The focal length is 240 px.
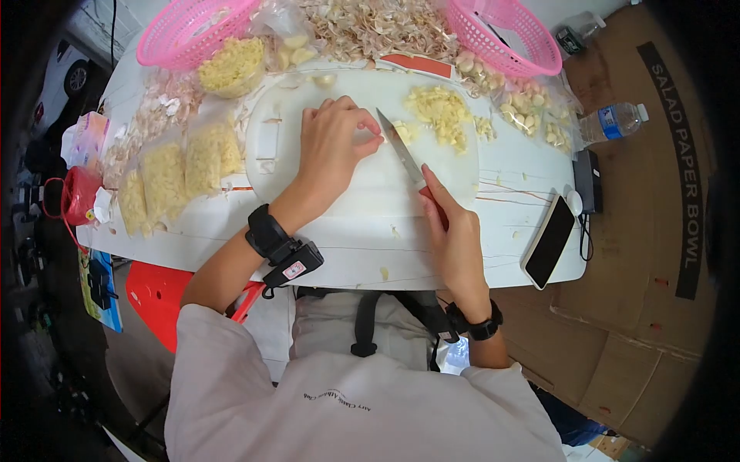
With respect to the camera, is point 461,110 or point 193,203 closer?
point 193,203

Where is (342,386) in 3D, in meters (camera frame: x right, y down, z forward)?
(-0.024, 0.174, 0.223)

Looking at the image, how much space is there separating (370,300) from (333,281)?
0.101 m

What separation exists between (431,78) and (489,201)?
0.205 m

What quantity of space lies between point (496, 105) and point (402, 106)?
0.170 m

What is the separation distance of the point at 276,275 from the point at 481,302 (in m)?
0.233

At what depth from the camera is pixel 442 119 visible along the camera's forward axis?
0.285 meters

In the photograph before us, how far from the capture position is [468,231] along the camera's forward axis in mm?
225

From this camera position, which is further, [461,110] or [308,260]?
[461,110]

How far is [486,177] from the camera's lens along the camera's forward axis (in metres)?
0.308

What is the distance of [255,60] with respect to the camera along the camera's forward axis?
220 millimetres

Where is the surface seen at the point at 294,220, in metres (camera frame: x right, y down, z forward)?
(-0.069, -0.010, 0.227)

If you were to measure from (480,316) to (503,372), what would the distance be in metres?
0.120

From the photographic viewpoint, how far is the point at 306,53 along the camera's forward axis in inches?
10.10

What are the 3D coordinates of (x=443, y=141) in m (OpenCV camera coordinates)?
(0.108, -0.122, 0.293)

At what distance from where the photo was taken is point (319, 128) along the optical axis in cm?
21.9

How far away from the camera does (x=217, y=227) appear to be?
27.3 cm

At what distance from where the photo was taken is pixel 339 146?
0.219 metres

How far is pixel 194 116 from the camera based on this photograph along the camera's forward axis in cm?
25.5

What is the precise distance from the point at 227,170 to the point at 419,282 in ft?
0.955
